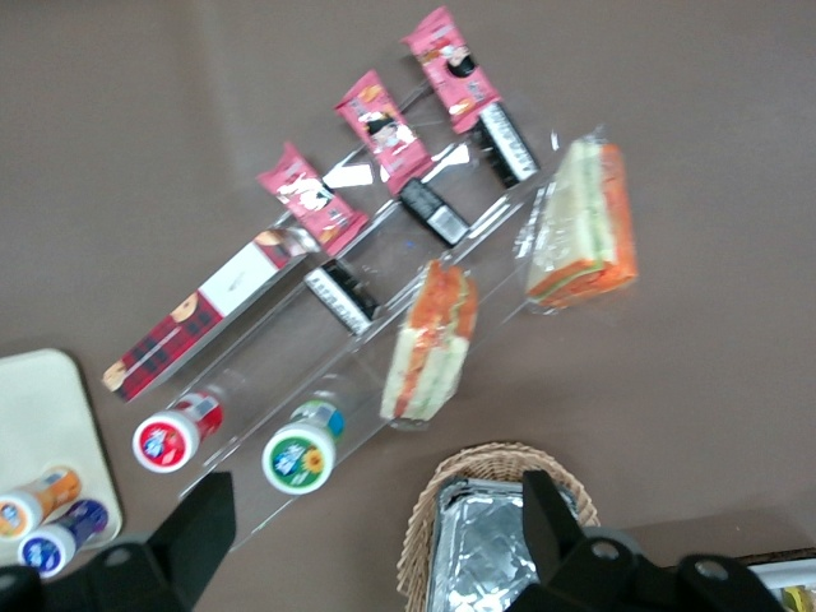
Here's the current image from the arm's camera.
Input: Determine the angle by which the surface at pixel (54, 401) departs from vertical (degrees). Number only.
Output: 90
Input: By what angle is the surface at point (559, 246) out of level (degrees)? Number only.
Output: 83
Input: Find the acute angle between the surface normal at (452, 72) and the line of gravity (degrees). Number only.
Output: 5
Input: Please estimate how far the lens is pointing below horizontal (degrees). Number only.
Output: 83
